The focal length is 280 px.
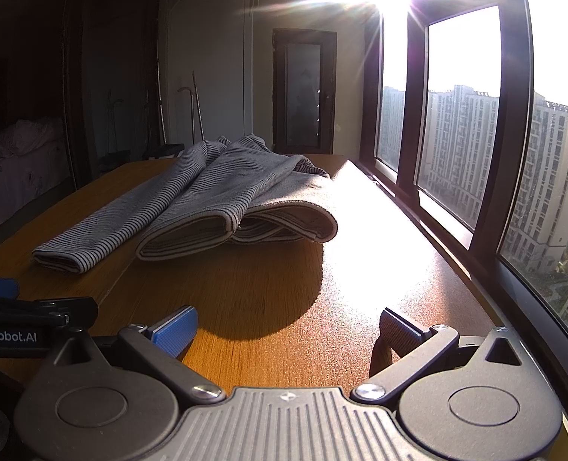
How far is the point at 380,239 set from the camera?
0.267 meters

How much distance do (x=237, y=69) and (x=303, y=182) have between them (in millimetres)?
1795

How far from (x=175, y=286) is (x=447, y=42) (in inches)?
49.22

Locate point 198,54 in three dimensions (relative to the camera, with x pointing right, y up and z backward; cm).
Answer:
(-59.4, 123.9, -159.9)

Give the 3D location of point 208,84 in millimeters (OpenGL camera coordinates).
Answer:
(-528, 1020, -1704)

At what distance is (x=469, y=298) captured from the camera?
0.584 ft

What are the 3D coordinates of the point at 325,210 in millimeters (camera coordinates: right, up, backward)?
(32, 15, -212)

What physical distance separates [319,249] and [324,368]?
0.130 m

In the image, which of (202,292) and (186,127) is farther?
(186,127)

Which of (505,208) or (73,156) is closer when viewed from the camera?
(505,208)

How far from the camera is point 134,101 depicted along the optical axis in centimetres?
156.3

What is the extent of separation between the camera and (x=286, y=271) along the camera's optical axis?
224 mm

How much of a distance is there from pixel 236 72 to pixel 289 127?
0.555 metres

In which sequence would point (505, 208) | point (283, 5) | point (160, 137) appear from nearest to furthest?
point (505, 208) → point (283, 5) → point (160, 137)

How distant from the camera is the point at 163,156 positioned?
4.949 ft

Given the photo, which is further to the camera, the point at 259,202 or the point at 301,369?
the point at 259,202

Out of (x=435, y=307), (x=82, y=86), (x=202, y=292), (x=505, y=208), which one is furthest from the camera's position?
(x=82, y=86)

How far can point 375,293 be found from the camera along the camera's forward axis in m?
0.196

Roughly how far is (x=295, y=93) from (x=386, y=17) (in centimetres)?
86.3

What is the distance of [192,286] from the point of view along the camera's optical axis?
8.13 inches

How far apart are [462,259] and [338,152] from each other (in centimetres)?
139.6

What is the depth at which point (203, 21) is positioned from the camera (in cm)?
149.0

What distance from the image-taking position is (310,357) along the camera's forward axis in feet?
0.479
